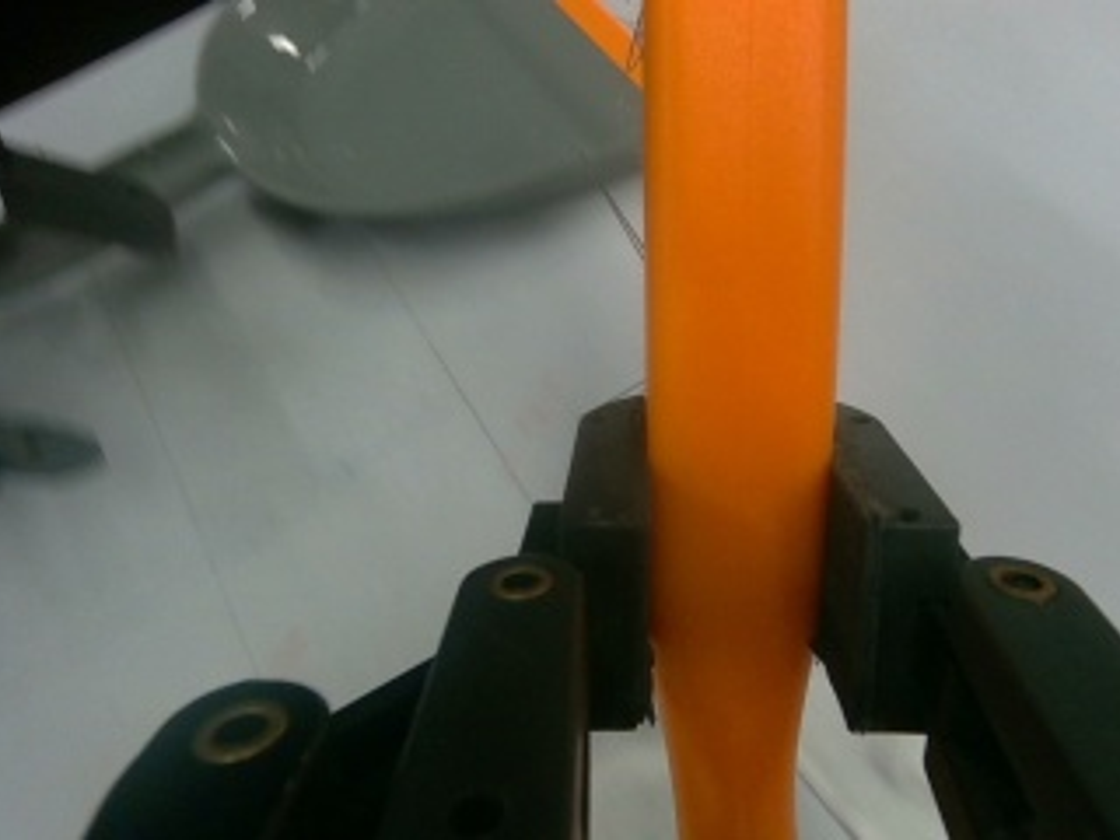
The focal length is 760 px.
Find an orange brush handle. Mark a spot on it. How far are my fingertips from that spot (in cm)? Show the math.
Where the fingertips would meet: pixel (716, 463), depth ≈ 11.2 cm
Orange brush handle: pixel (743, 57), depth ≈ 7.8 cm
Ahead = object depth - fingertip depth = 7.8 - 11.2 = -3.4 cm
Right of the fingertips ≈ 0.0 cm
Down from the fingertips ≈ -4.4 cm
Straight-line distance = sqrt(ahead^2 + right^2 + down^2) = sqrt((-3.4)^2 + 0.0^2 + (-4.4)^2) = 5.6 cm
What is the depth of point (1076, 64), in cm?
25.7
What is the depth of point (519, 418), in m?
0.238
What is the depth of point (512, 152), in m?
0.277
